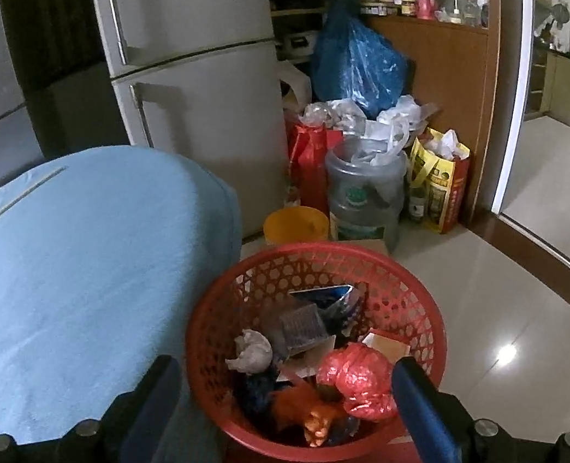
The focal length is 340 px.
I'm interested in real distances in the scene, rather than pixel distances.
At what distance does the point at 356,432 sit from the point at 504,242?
1.311 metres

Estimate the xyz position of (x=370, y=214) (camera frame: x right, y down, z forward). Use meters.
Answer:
(0.285, -0.060, 1.090)

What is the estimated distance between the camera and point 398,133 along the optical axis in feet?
3.755

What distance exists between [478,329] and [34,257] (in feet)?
3.790

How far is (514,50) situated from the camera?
0.912m

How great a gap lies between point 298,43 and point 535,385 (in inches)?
64.17

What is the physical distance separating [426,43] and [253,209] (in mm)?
979

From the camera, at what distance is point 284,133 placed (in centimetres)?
120.9

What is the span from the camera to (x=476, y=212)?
1291 mm

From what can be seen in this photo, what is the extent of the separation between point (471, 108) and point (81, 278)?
130.4 centimetres

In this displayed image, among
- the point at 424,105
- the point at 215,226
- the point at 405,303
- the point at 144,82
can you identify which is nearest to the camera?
the point at 405,303

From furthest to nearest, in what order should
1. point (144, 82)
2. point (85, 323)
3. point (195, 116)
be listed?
point (195, 116)
point (144, 82)
point (85, 323)

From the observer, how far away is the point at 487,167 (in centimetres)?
116.2

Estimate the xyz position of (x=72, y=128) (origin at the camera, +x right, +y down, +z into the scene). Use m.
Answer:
(-0.983, -0.511, 1.290)

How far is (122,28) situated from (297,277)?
83.5cm

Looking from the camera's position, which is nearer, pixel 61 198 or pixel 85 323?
pixel 85 323

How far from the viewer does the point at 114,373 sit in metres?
0.217

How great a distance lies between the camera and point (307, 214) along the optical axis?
43.29 inches

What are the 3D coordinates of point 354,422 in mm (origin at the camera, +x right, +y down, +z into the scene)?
(65, 174, 268)

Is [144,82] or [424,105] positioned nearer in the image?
[144,82]

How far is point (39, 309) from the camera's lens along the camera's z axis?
0.939 ft

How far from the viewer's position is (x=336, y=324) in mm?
396

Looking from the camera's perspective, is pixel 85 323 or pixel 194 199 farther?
pixel 194 199
